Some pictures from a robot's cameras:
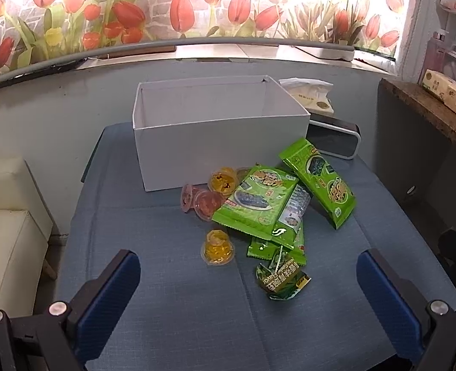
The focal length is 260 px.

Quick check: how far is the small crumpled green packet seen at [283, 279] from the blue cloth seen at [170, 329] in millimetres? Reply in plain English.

The distance separating the small crumpled green packet seen at [283, 279] and the blue cloth seen at [170, 329] is roughly 144 mm.

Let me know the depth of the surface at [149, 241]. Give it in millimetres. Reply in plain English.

The distance between the lens and the surface at [149, 241] is 355 mm.

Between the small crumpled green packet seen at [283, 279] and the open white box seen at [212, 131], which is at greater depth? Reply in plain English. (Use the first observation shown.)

Of the pair the small crumpled green packet seen at [283, 279] and the open white box seen at [212, 131], the one farther out is the open white box.

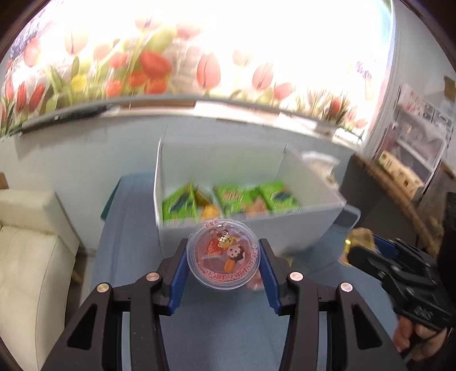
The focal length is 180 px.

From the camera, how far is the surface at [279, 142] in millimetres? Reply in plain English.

From where the picture was taken, the surface at [279, 142] is about 527 mm away.

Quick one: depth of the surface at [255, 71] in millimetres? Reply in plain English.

The scene depth at the surface at [255, 71] is 363 mm.

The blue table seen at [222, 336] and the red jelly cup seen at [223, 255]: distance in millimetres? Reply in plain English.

The actual distance between the blue table seen at [222, 336] and the red jelly cup seen at [223, 255] is close to 159 mm.

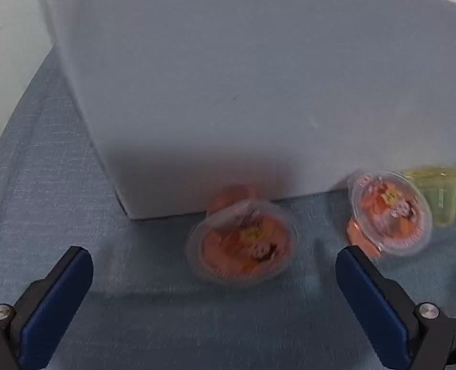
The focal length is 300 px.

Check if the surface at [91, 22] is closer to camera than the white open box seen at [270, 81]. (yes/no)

Yes.

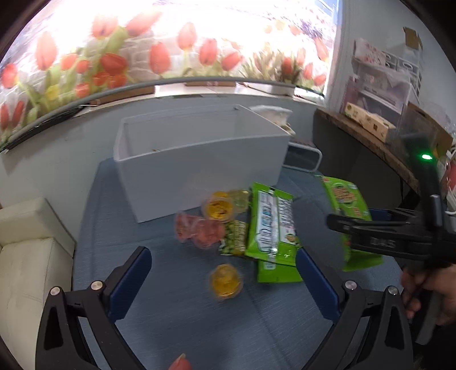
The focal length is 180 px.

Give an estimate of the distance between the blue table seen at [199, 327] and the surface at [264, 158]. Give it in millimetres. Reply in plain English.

The surface at [264, 158] lies at a distance from the blue table seen at [199, 327] of about 276 mm.

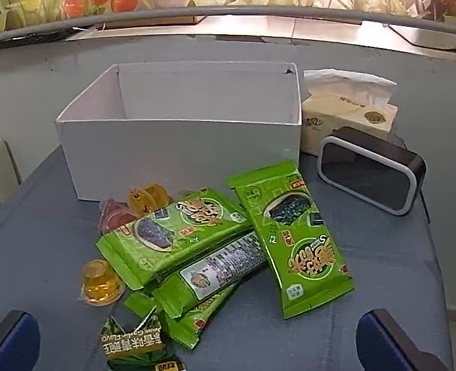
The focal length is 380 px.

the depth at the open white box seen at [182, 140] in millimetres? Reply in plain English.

The open white box seen at [182, 140] lies at roughly 415 mm from the camera.

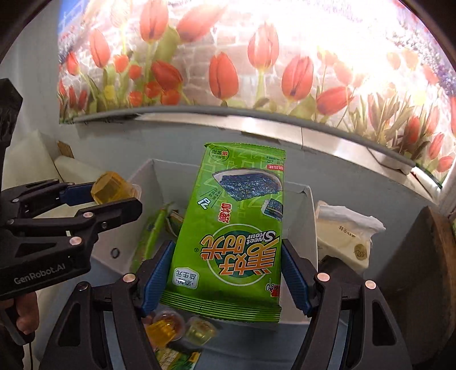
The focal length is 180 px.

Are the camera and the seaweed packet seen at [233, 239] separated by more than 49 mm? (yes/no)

Yes.

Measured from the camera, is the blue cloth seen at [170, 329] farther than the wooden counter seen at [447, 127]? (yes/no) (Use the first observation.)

No.

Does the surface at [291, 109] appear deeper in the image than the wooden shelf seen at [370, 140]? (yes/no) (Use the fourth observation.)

Yes.

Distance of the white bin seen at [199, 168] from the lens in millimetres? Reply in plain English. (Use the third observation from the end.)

Measured from the camera, the white bin seen at [199, 168] is 249 mm away.

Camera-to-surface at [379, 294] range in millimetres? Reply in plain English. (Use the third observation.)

From the lens, the surface at [379, 294] is about 80 mm away.

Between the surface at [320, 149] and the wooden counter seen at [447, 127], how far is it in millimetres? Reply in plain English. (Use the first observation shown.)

As the crow flies, the wooden counter seen at [447, 127] to the surface at [320, 149] is 372 mm.

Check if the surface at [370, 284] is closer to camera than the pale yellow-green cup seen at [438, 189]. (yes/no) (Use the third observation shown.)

Yes.

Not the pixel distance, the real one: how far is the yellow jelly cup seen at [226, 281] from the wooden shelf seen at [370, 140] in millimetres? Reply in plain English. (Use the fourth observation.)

The estimated distance from the wooden shelf seen at [370, 140] to the yellow jelly cup seen at [226, 281] is 663 mm.

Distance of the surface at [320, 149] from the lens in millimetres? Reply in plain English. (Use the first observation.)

The scene depth at the surface at [320, 149] is 535 mm.

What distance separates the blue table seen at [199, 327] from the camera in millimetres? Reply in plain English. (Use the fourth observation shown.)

From the lens, the blue table seen at [199, 327] is about 163 mm away.

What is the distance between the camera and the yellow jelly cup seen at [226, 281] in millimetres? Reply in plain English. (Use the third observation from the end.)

The image puts the yellow jelly cup seen at [226, 281] at a depth of 193 mm.

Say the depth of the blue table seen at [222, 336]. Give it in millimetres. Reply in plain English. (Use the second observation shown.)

Looking through the camera, the blue table seen at [222, 336] is about 178 mm away.

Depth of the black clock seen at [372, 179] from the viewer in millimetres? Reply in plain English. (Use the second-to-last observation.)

The distance between the lens and the black clock seen at [372, 179] is 451 mm.

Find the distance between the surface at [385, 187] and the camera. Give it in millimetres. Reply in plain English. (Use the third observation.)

Relative to the camera, the surface at [385, 187] sits at a depth of 130 mm.

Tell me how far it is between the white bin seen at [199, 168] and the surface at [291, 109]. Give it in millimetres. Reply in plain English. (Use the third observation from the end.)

Measured point to point, the white bin seen at [199, 168] and the surface at [291, 109] are 575 mm apart.

